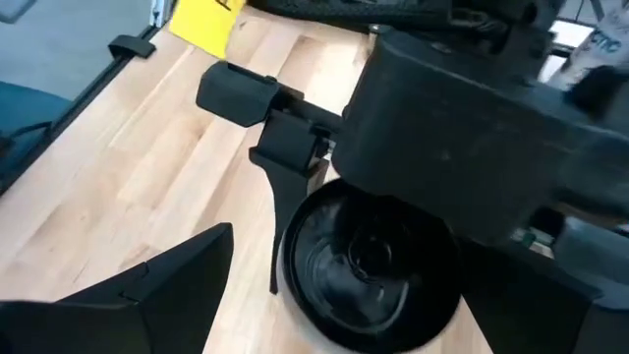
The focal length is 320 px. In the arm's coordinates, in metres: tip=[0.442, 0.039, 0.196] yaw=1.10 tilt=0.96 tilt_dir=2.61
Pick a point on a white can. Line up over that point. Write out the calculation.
White can: pixel (601, 50)
Where the gripper would land: (342, 232)
Gap right in the image ~ 0.293 m
Gap up in the image ~ 0.244 m
Image right, in the arm's axes = (cos(yaw), sin(yaw)) = (cos(1.10), sin(1.10)) = (0.454, 0.891)
Image up, in the arm's axes = (-sin(yaw), cos(yaw)) = (-0.891, 0.454)
Move = gap right * image right + gap up * image up = 0.293 * (0.454, 0.891) + 0.244 * (-0.891, 0.454) = (-0.084, 0.372) m
Goal = tip + move = (0.442, 0.039) + (-0.084, 0.372) = (0.358, 0.411) m
Length of the move = sqrt((-0.084)**2 + 0.372**2) = 0.381 m
Lined up before the move (within 0.02 m)? 0.381 >= 0.02, so no
